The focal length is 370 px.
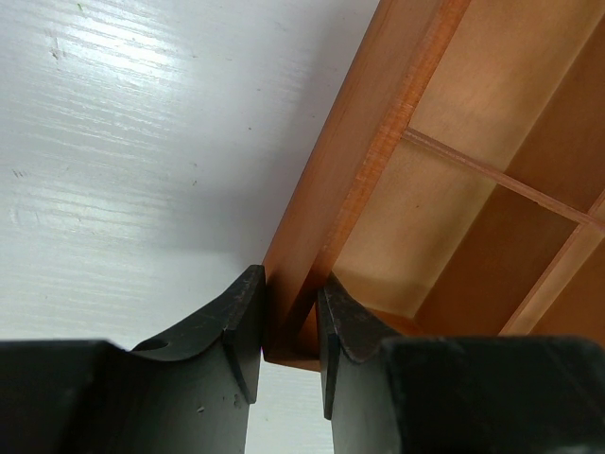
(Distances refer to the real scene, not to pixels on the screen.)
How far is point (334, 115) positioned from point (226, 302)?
0.263ft

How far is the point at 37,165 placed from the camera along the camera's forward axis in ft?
0.44

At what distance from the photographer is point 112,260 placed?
15.5 cm

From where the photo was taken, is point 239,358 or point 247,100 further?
point 247,100

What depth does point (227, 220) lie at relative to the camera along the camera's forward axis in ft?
0.52

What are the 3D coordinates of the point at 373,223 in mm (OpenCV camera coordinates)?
(30, -4, 165)

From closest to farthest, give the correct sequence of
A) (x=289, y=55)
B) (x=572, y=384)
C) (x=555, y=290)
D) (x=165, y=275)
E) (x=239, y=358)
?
(x=572, y=384), (x=239, y=358), (x=289, y=55), (x=165, y=275), (x=555, y=290)

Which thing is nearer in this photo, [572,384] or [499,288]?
[572,384]

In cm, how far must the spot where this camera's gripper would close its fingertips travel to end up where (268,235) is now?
2.4

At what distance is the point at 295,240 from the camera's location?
13.6cm

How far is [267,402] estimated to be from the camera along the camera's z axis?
0.682ft

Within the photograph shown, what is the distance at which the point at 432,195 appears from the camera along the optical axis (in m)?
0.16

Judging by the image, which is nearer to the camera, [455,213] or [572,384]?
[572,384]

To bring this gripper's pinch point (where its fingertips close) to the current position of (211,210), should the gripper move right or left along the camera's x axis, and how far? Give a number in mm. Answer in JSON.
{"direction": "left", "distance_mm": 34}

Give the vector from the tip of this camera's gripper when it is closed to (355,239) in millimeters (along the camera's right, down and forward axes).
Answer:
(29, -13, 16)

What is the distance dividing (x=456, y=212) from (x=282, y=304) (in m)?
0.09

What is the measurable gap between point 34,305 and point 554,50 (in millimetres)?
239

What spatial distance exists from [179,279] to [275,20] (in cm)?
11.2

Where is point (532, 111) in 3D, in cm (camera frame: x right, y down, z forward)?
(9.6, -5.1, 15.5)

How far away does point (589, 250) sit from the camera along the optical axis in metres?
0.19

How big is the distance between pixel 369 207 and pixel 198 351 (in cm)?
11.1

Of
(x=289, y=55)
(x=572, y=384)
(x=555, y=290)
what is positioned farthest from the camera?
(x=555, y=290)

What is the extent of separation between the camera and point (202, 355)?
2.47 inches

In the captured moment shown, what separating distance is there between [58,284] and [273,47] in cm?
13.1

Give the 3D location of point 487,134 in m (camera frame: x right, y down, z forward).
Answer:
(0.077, -0.041, 0.156)

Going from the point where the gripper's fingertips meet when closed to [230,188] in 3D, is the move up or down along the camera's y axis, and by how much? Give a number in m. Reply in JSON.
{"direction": "up", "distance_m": 0.034}

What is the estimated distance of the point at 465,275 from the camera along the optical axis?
16.9cm
